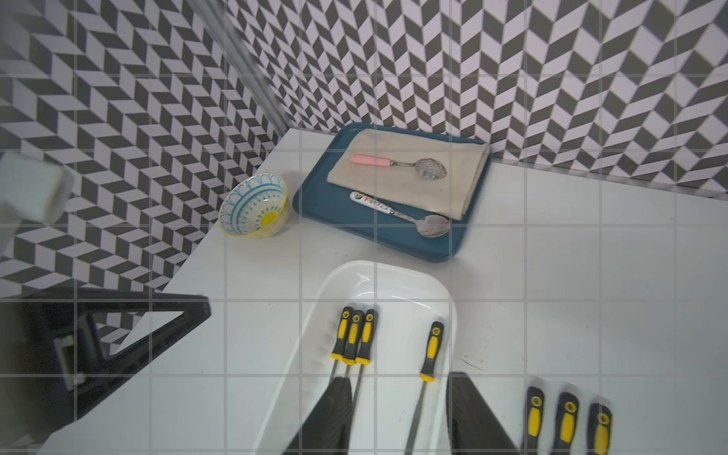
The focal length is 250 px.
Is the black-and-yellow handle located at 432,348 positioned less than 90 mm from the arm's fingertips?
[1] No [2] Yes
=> 1
